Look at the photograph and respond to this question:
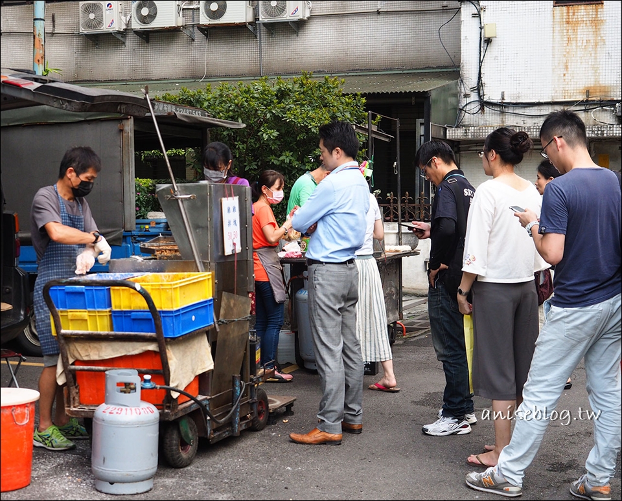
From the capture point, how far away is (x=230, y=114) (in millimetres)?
10164

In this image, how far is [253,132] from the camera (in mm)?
10203

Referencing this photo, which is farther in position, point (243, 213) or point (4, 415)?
point (243, 213)

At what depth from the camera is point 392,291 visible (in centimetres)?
792

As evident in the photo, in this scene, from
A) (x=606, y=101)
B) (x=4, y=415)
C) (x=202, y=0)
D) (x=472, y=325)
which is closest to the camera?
(x=4, y=415)

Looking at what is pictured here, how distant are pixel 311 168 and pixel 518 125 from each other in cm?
503

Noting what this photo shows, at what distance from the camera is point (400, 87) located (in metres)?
13.2

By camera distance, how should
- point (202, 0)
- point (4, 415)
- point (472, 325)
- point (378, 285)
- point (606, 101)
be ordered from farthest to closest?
point (202, 0)
point (606, 101)
point (378, 285)
point (472, 325)
point (4, 415)

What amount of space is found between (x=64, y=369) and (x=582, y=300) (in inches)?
118

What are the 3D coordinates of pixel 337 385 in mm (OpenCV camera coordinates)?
(183, 920, 4871)

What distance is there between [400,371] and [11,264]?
3.78m

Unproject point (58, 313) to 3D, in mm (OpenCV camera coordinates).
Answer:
(-1517, 380, 4297)

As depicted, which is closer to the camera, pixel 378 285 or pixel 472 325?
pixel 472 325

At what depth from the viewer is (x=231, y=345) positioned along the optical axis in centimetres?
478

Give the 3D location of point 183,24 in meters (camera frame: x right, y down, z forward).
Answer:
(-2.79, -4.94, 15.60)

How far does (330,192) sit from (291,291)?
8.34ft

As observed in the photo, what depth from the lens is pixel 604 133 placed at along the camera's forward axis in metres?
12.4

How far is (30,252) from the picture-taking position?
26.3ft

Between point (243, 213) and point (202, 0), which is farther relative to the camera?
point (202, 0)

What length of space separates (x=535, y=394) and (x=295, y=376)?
3.49 metres

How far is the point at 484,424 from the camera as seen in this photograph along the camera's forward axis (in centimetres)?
546

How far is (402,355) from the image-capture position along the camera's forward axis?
7977 mm

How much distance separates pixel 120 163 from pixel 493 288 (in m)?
4.58
